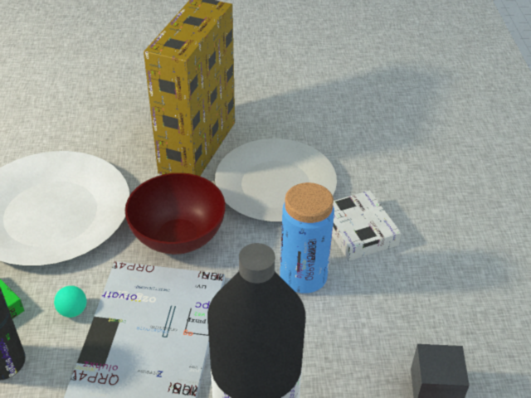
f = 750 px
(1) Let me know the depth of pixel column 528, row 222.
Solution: Around 108.1 cm
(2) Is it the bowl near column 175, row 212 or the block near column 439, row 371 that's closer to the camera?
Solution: The block
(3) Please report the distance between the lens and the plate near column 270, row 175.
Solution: Around 114.0 cm
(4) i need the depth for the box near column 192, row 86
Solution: Around 101.8 cm
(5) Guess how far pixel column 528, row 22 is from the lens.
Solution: Around 287.8 cm
